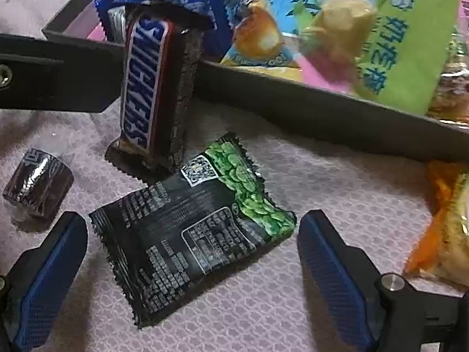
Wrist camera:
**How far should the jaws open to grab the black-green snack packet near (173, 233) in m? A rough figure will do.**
Best guess: 0.04 m.

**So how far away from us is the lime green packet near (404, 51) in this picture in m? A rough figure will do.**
It's roughly 0.12 m from the lens.

